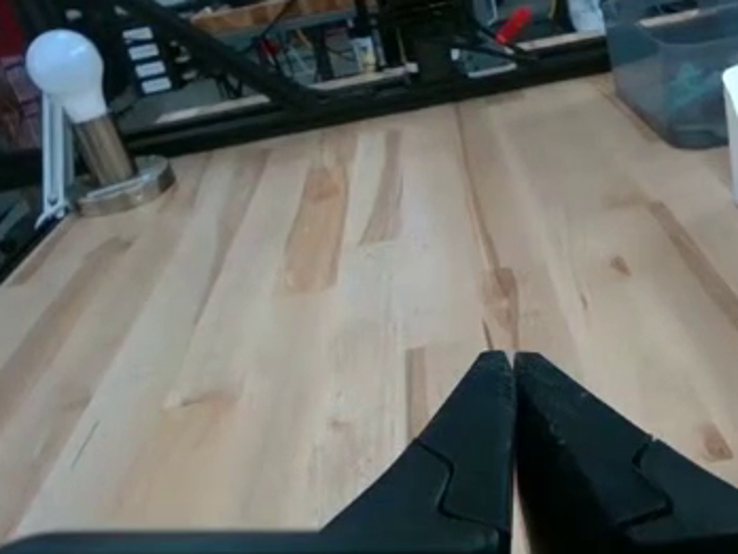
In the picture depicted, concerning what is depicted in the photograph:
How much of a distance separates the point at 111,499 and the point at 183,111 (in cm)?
58.9

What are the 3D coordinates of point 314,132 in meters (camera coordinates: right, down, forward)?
(-0.053, -0.148, 0.724)

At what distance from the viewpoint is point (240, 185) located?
0.64m

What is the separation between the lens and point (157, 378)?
1.318ft

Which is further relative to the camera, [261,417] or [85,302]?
[85,302]

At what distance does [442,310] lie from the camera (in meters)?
0.39

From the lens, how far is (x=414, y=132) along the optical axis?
0.66 m

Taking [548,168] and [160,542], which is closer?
[160,542]

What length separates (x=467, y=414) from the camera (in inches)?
3.18

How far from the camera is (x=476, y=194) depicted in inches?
20.12

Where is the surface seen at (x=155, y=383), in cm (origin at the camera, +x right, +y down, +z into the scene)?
(-11.6, 5.9, 40.0)

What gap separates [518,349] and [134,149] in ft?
1.81

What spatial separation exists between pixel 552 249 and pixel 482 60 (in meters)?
0.37

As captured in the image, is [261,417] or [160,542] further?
[261,417]

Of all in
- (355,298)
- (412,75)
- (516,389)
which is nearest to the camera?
(516,389)

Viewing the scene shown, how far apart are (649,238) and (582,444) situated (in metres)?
0.36

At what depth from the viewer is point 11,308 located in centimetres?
52.5

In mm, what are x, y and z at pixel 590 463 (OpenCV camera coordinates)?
(22, 19, 67)

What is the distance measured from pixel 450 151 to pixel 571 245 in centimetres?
20.5

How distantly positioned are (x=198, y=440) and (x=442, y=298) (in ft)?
0.50

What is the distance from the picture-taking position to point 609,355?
1.055 ft

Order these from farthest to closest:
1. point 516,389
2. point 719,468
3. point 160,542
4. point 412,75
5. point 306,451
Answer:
point 412,75
point 306,451
point 719,468
point 516,389
point 160,542

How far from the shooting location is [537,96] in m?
0.66
